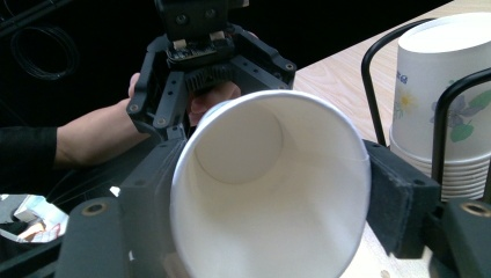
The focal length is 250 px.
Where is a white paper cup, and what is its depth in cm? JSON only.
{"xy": [270, 196], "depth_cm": 12.1}
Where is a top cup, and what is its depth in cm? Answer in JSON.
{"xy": [444, 52], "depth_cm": 14.0}
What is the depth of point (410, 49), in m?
0.156
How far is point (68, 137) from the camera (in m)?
0.387
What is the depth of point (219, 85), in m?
0.206
